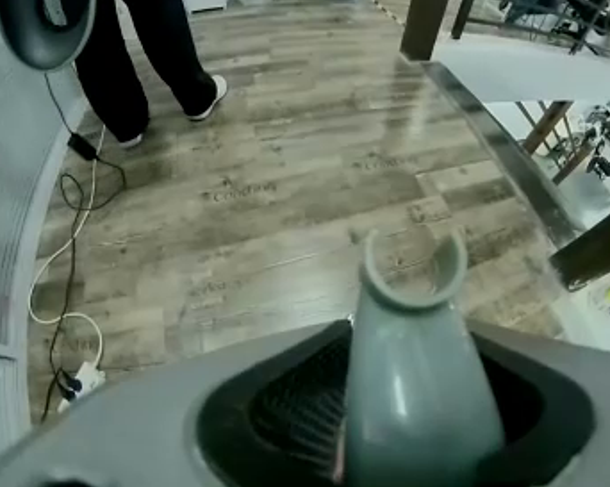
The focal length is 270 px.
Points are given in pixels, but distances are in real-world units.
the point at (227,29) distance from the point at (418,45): 134 cm
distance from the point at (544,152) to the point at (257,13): 417 cm
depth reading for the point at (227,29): 159 cm
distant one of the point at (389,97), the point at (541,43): The point at (541,43)
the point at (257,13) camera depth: 171 cm
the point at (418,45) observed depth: 124 cm
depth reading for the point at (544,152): 280 cm
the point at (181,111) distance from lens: 121 cm
